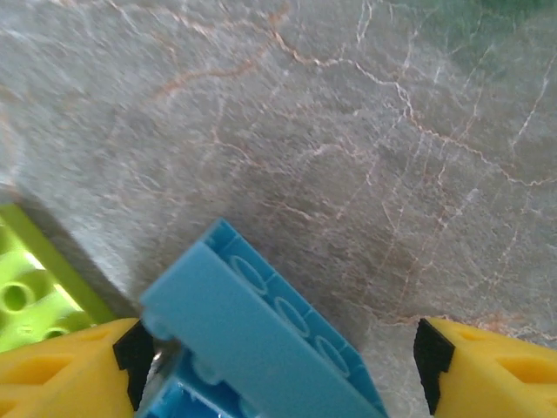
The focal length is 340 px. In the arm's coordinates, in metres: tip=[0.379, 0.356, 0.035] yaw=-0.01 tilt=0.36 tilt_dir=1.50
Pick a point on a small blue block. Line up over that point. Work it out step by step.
Small blue block: at (262, 357)
Where the gripper would land: (283, 334)
Error right in the image ≈ -0.005 m
Error up in the image ≈ 0.004 m
Image right, in the arm's axes = (cos(yaw), sin(yaw)) = (cos(-0.01), sin(-0.01)) = (1.000, -0.010)
Image up, in the arm's axes = (-sin(yaw), cos(yaw)) = (0.010, 1.000)
Move = error right × image right + error up × image up = -0.005 × (1.000, -0.010) + 0.004 × (0.010, 1.000) = (-0.005, 0.004) m
New position = tip + move = (0.379, 0.356) + (-0.005, 0.004) = (0.374, 0.360) m
Distance to move = √((-0.005)² + 0.004²) = 0.006 m
Lined up to begin with (within 0.02 m)? 0.006 < 0.02, so yes
